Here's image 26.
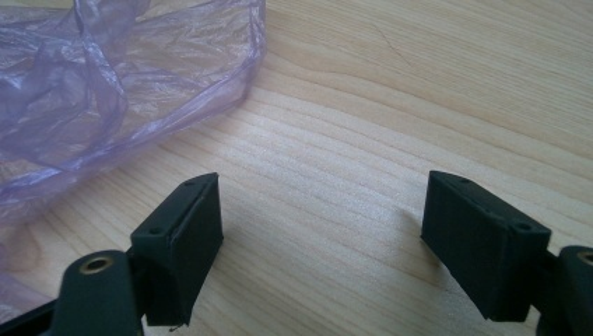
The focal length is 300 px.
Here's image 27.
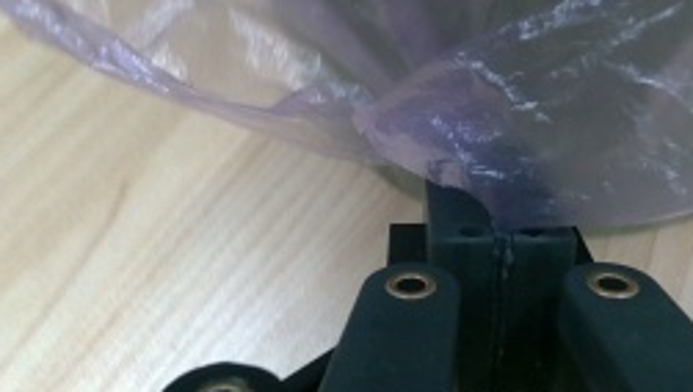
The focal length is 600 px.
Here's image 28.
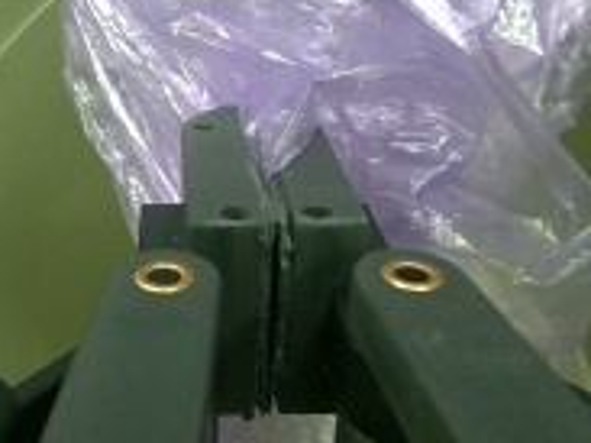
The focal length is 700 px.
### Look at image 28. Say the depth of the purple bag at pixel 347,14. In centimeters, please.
Its depth is about 10.7 centimeters.

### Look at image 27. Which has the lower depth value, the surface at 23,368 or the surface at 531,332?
The surface at 531,332 is nearer the lens.

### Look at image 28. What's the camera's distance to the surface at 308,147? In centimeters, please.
Close to 9.8 centimeters.

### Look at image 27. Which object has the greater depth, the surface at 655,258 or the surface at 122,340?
The farther one is the surface at 122,340.

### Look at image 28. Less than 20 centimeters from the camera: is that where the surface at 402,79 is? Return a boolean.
True

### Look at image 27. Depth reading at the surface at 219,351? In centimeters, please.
Roughly 15.6 centimeters from the viewpoint.

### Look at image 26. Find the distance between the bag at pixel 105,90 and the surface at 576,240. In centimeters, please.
The distance is about 19.6 centimeters.

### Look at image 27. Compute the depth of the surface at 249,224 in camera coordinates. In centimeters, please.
17.4 centimeters from the camera.

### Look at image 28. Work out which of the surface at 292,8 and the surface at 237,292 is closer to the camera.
The surface at 237,292 is the nearer one.

